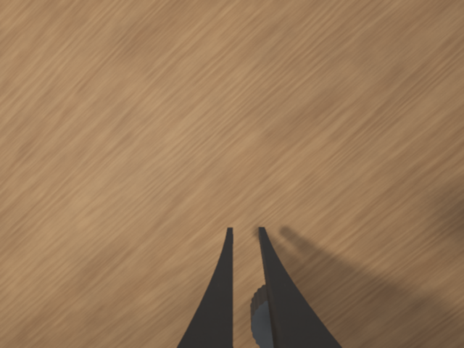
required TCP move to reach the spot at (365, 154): Right: 108 millimetres, up: 49 millimetres, forward: 45 millimetres.
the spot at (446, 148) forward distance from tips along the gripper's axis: 43 millimetres.
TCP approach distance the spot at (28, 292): 9 millimetres.
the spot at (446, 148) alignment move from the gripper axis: Right: 175 millimetres, up: 55 millimetres.
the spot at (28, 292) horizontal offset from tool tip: Left: 219 millimetres.
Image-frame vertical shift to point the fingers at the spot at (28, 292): Down.
